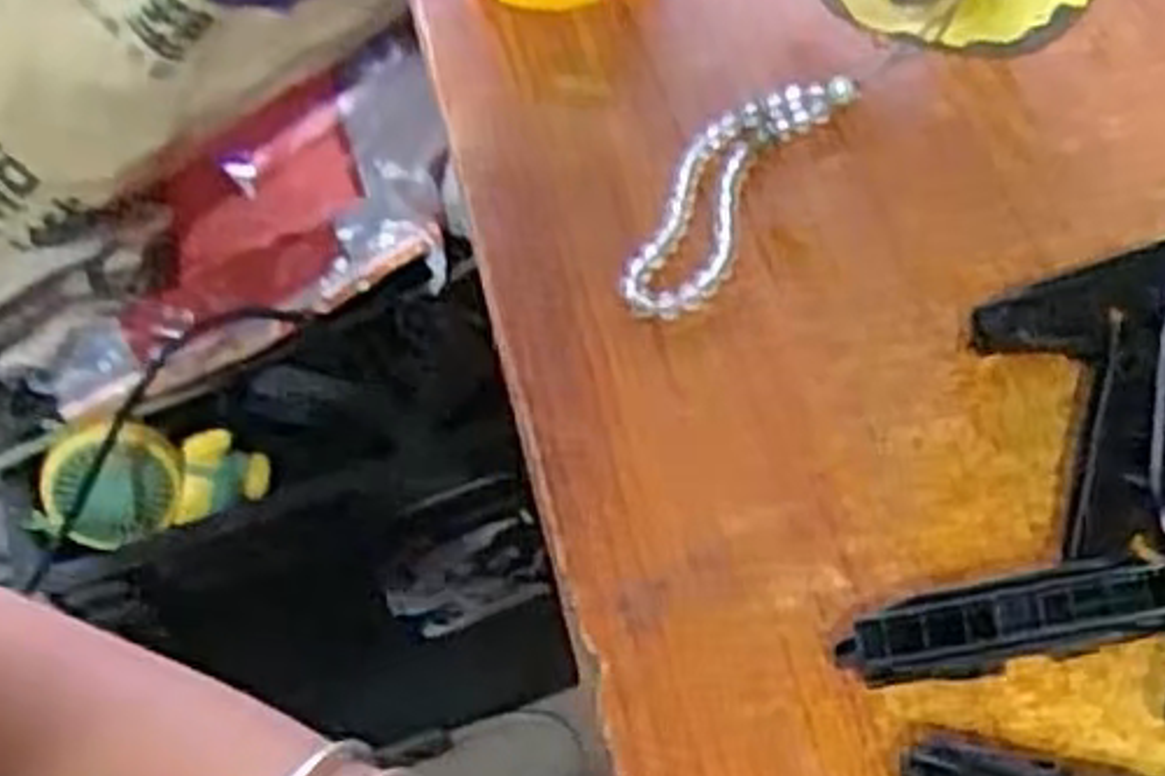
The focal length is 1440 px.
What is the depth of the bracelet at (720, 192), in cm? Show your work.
Edges: (818, 79), (648, 321)
Real span ~ 9.0 cm
Span in the image = sqrt((818 - 648)**2 + (321 - 79)**2) = 296 px
Depth = focal length * real span / span in the image = 1440 * 9.0 / 296 = 43.8 cm
